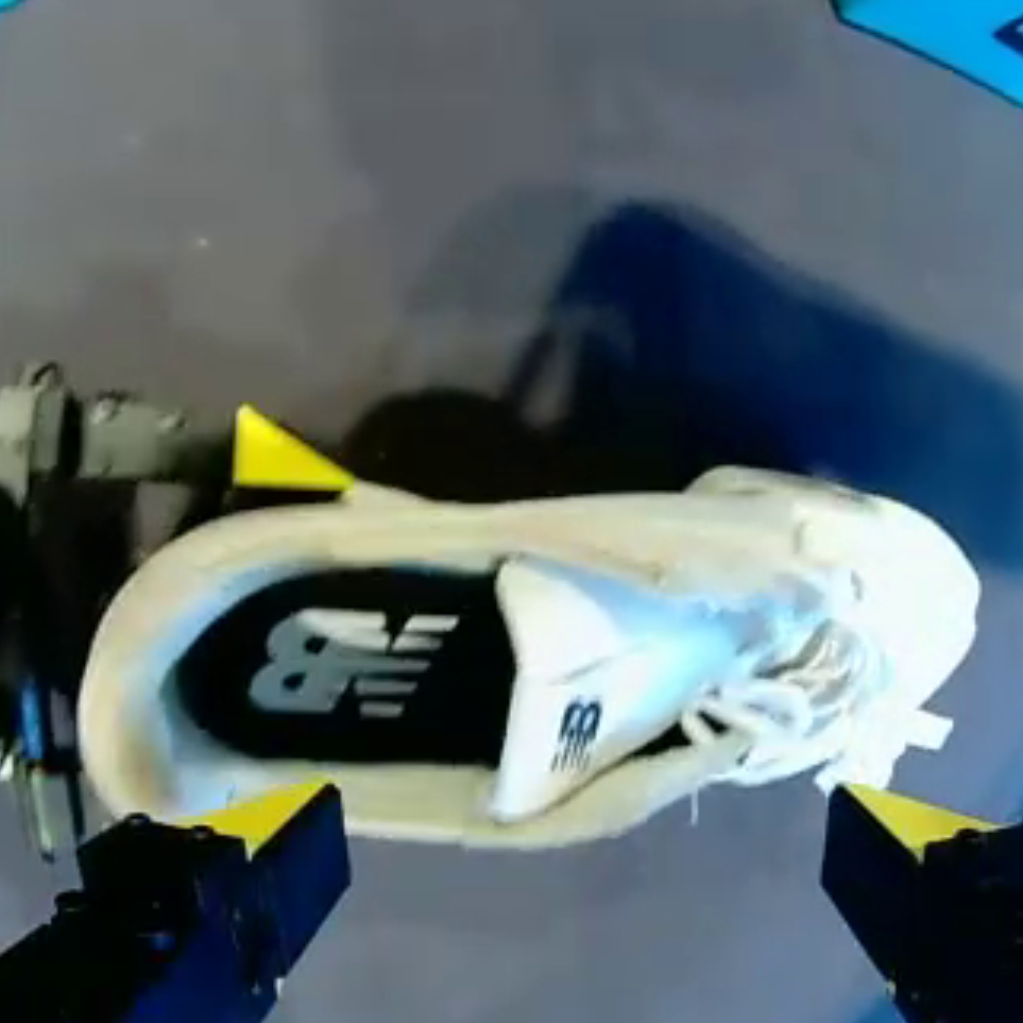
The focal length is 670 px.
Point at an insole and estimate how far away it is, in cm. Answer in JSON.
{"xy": [371, 664], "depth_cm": 18.1}
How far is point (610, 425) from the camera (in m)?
0.236
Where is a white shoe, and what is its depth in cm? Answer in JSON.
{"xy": [457, 626], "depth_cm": 18.7}
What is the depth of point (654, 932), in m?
0.263
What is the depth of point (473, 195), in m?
0.213
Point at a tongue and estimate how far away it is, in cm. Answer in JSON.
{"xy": [613, 654], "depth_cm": 13.2}
